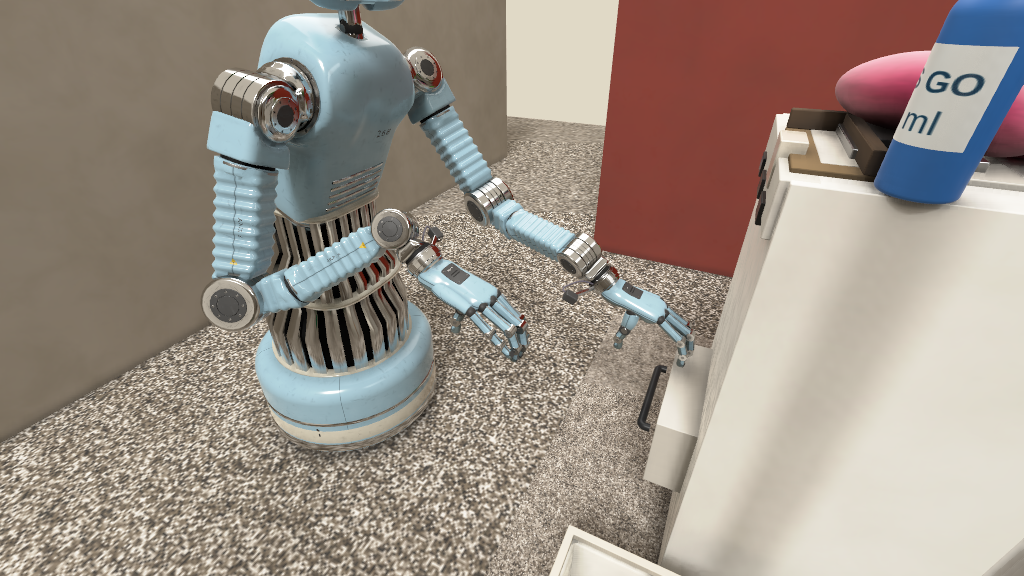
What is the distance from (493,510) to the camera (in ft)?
3.440

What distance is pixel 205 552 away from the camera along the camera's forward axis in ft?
3.180

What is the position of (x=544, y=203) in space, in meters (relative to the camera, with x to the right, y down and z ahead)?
(0.197, -0.512, 2.693)

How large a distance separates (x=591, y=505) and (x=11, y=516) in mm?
1360

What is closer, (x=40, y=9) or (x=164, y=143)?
(x=40, y=9)

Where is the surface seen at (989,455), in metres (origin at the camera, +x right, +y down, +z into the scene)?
(0.536, 0.188, 0.499)

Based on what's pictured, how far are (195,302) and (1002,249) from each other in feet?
6.523

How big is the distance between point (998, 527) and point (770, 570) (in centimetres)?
31.5

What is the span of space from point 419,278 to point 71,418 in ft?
4.316

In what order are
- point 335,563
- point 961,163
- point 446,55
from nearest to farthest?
point 961,163, point 335,563, point 446,55

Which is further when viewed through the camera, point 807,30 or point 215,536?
point 807,30

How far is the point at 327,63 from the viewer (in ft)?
2.330

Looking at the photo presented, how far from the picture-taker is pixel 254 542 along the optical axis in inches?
38.86

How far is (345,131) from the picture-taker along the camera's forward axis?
2.584 ft

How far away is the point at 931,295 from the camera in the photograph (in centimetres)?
45.0

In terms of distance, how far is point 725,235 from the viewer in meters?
1.874

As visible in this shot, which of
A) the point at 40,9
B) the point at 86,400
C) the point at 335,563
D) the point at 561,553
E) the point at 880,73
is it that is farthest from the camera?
the point at 86,400

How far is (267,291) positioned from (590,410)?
923 mm

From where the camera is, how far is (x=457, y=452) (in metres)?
1.186

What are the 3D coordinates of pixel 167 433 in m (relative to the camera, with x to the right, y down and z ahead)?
(-0.963, 0.407, 1.241)

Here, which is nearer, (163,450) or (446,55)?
(163,450)

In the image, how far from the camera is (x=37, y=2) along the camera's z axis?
3.559 feet

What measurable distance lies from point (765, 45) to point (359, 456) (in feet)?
5.994
